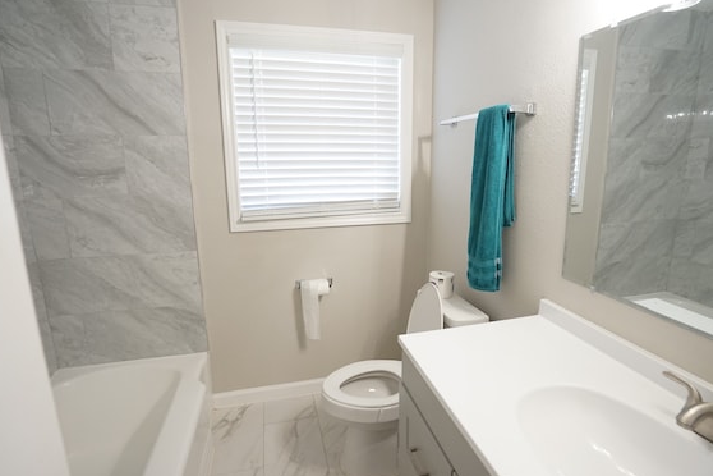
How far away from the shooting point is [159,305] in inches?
76.9

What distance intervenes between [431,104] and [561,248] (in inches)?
49.5

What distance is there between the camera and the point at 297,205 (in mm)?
2123

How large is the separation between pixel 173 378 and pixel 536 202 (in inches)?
74.6

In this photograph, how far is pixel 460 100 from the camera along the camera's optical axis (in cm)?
181

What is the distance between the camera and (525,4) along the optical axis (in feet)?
4.32

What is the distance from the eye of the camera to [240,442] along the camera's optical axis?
2003 millimetres

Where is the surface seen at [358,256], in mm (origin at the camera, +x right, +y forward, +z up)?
(15, 2240, -111)

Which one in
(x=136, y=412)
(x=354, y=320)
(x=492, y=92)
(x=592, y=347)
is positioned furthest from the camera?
(x=354, y=320)

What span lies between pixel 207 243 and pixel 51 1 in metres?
1.25

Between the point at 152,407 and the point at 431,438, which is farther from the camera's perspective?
the point at 152,407

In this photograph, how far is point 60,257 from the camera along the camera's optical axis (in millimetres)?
1797

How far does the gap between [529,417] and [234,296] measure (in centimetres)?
167

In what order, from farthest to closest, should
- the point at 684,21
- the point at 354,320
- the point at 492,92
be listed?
1. the point at 354,320
2. the point at 492,92
3. the point at 684,21

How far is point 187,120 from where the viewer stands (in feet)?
5.92

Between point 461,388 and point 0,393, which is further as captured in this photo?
point 461,388

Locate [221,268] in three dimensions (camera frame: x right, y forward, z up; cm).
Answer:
(-76, 208, -17)

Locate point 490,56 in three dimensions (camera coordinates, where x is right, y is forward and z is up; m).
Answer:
(0.60, 1.55, 0.81)

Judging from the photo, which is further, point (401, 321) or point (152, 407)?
point (401, 321)

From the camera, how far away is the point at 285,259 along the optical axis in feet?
7.05

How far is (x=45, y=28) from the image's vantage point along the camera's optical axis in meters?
1.59

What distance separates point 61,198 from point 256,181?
34.7 inches

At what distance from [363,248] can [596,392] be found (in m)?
1.46
